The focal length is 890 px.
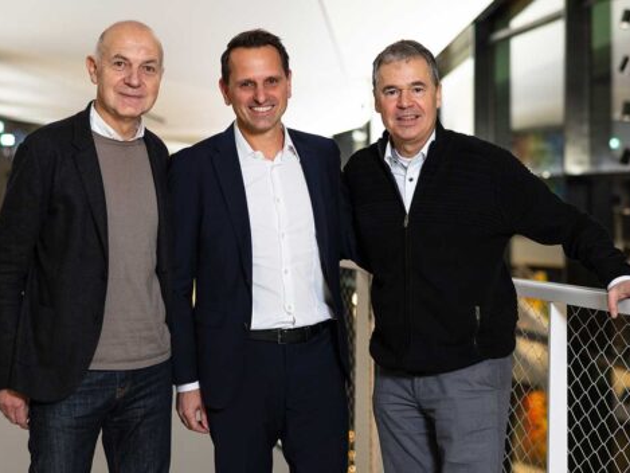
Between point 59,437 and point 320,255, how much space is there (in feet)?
2.27

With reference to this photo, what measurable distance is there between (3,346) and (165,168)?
1.71ft

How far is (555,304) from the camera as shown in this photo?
2.05 m

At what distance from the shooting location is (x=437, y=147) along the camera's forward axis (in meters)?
1.92

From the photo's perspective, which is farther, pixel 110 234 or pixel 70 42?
pixel 70 42

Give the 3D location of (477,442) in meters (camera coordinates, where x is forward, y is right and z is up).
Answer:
(1.87, 0.34, -0.43)

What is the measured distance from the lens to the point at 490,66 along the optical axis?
31.1ft

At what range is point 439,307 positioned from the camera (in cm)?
187

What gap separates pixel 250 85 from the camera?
1963 millimetres

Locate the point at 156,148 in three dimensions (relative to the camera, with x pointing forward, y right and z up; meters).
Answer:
(2.00, -0.36, 0.20)

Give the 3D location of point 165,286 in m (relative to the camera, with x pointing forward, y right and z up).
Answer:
(1.92, -0.32, -0.11)

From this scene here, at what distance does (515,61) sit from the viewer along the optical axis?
357 inches

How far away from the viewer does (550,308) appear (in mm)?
2058

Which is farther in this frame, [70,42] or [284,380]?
[70,42]

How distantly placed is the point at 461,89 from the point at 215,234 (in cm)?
857

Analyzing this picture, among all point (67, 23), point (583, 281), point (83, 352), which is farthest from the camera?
point (67, 23)

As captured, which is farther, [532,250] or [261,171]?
[532,250]

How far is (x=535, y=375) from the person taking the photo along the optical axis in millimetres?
7787

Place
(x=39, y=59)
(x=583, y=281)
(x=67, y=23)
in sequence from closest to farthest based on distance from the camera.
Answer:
1. (x=583, y=281)
2. (x=67, y=23)
3. (x=39, y=59)

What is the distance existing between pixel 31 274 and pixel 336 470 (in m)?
0.81

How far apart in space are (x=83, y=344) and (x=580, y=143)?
22.2 feet

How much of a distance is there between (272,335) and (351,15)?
6.68 m

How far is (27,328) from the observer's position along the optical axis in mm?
1864
